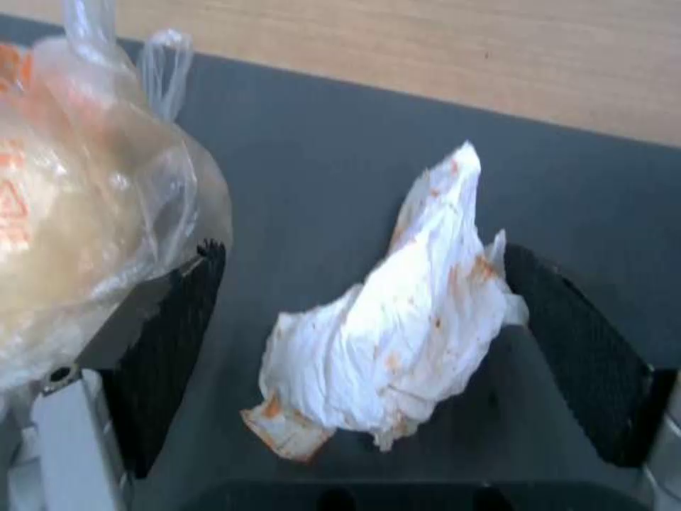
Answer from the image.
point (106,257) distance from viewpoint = 9.4 cm
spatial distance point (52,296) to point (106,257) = 1.4 cm
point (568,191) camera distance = 16.9 cm
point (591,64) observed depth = 22.9 cm
